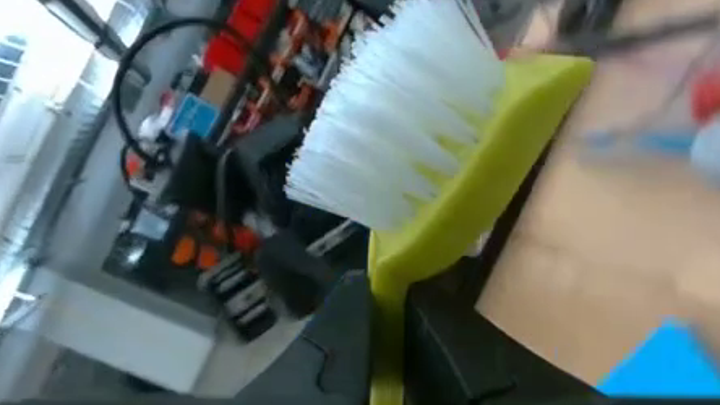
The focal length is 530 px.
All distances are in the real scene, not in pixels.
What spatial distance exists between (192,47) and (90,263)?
2.315 metres

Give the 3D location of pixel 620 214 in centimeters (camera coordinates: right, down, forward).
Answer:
(20.6, 1.0, 42.9)

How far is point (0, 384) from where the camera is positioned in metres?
4.703

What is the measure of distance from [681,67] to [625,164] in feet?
0.295

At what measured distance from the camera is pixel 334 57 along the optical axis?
83.94 inches

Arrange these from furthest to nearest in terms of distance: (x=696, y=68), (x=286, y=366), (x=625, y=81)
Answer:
(x=625, y=81)
(x=696, y=68)
(x=286, y=366)

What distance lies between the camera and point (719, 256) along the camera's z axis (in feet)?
1.110

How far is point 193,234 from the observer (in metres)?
2.512

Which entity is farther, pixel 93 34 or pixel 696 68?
pixel 93 34

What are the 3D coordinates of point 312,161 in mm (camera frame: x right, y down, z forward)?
(-9, -8, 99)

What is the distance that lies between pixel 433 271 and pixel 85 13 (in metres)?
4.799

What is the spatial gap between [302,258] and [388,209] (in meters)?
0.236

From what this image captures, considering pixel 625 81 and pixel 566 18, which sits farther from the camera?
pixel 566 18

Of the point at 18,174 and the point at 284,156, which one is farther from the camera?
the point at 18,174

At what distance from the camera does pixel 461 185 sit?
0.091 m

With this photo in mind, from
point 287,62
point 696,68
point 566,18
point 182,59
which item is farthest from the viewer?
point 182,59

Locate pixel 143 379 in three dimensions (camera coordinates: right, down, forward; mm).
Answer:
(-2166, 1774, 5086)

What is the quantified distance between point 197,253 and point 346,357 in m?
2.614

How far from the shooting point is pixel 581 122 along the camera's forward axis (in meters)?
0.534

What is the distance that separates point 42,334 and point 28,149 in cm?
188.4

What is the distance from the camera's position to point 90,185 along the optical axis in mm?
4947

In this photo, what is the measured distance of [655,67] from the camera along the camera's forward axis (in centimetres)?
47.4

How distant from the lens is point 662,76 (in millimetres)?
460
